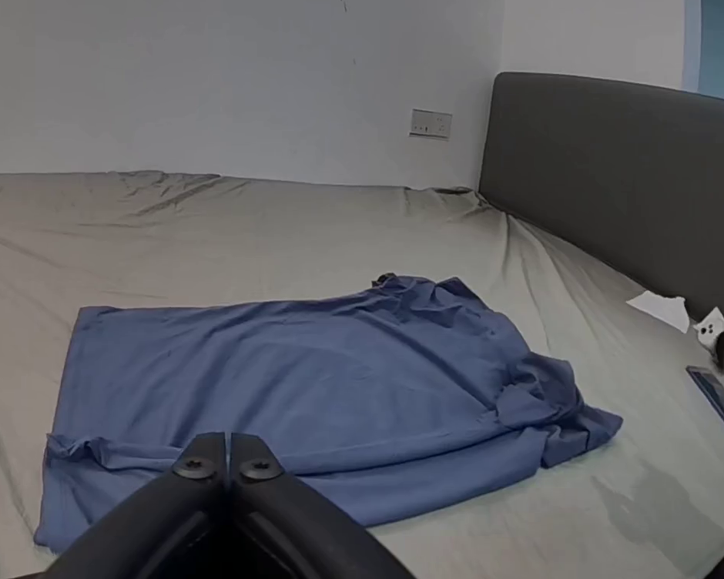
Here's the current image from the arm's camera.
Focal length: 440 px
1. Locate a blue shirt and estimate the distance from the camera (inches).
303,389, 19.8 inches
